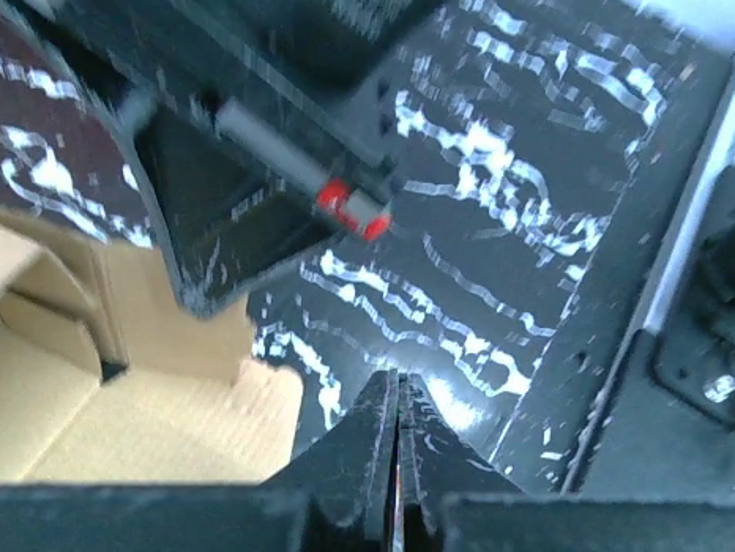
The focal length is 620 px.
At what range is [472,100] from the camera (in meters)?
0.408

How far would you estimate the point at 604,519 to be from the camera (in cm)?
3.3

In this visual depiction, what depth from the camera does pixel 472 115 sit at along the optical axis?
40.0cm

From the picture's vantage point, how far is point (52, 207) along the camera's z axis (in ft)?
0.999

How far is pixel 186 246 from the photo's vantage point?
19.4 centimetres

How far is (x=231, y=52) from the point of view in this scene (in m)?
0.125

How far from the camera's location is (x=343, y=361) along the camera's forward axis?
0.292 m

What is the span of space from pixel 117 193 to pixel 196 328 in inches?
4.59

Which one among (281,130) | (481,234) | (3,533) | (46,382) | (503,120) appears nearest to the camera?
(3,533)

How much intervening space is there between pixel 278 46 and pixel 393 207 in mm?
214

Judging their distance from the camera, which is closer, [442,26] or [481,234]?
[481,234]

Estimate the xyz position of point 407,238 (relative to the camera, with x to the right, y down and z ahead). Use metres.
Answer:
(0.022, -0.020, 0.338)

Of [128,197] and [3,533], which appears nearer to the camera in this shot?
[3,533]

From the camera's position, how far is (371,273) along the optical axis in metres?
0.322

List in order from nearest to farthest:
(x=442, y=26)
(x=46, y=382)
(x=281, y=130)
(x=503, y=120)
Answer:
(x=281, y=130) < (x=46, y=382) < (x=503, y=120) < (x=442, y=26)

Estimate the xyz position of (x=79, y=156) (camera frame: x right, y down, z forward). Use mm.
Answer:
(-145, -60, 322)

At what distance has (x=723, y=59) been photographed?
1.655ft

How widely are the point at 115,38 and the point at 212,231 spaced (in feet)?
0.224

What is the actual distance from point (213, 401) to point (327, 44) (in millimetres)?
179

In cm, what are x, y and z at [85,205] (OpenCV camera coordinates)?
(-13.7, -3.4, 30.8)

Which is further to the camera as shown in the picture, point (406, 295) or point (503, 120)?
point (503, 120)

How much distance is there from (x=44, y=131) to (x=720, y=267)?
379 millimetres

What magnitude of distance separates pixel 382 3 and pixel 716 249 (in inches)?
12.08
